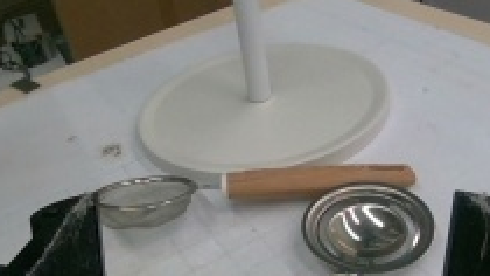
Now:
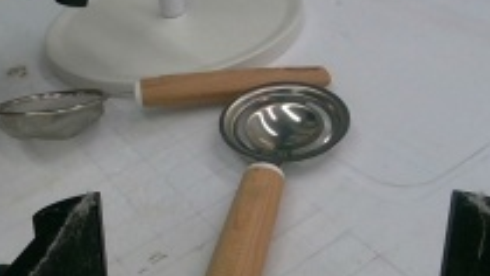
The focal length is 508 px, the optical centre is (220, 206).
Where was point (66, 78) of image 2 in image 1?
[157, 161]
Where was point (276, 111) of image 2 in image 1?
[359, 213]
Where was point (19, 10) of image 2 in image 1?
[117, 85]
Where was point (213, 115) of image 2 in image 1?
[296, 212]
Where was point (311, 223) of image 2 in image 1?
out of view
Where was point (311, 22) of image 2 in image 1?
[397, 110]
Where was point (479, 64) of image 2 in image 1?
out of view
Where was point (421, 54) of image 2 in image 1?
out of view
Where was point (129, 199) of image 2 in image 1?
out of view
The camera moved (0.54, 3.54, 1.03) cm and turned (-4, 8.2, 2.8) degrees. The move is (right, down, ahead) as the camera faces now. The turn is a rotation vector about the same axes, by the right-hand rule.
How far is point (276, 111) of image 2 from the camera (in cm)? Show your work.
In image 1: (359, 213)
Lens distortion: small
Without the rotation = (359, 213) rotated by (4, -8.2, -2.8) degrees = (283, 173)
Parallax in y = 173 - 111 = 62 px
Pixels from centre = 173 - 206 = -33 px
Depth = (focal length * move down - pixels from centre * move ahead) / parallax = (508 * 3.54 - (-33) * 1.03) / 62 = (1798.32 - (-33.99)) / 62 = 1832.31 / 62 = 29.6 cm
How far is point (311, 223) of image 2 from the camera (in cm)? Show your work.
In image 1: out of view, so can't triangulate
Depth by eye: about 24.3 cm
